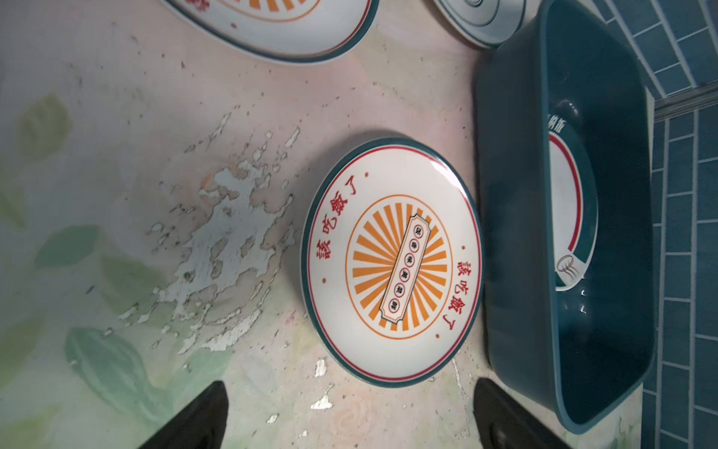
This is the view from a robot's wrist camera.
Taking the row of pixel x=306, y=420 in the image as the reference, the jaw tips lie above it.
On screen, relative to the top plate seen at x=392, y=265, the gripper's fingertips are lower.
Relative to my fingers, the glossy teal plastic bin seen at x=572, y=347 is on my right.
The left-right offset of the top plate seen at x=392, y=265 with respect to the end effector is 3.9 cm right.
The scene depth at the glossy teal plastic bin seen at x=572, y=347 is 33.3 cm.
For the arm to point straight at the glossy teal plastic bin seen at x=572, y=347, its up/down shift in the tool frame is 17.4 cm down.
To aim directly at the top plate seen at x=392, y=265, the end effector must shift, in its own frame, down.
